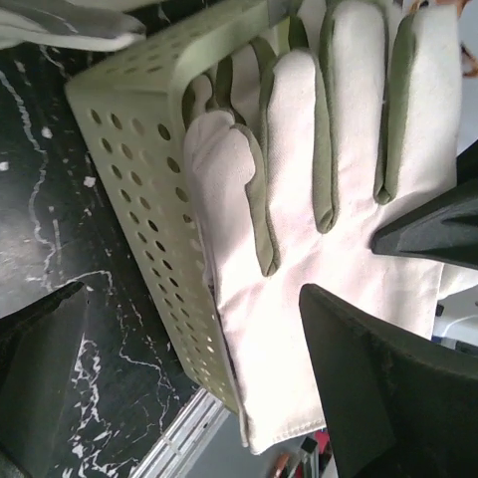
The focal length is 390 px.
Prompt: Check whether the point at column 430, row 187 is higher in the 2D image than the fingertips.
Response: Yes.

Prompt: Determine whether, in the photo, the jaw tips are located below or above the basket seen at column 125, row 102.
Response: In the photo, the jaw tips are below the basket seen at column 125, row 102.

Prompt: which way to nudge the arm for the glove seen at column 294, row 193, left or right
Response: From the hand's current position, the glove seen at column 294, row 193 is to the right.

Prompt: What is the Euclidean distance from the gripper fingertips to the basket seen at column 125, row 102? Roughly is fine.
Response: Measured from the fingertips, the basket seen at column 125, row 102 is 8 cm away.

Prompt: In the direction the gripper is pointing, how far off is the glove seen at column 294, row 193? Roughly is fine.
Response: The forward offset of the glove seen at column 294, row 193 from the gripper's fingertips along the gripper's axis is 4 cm.

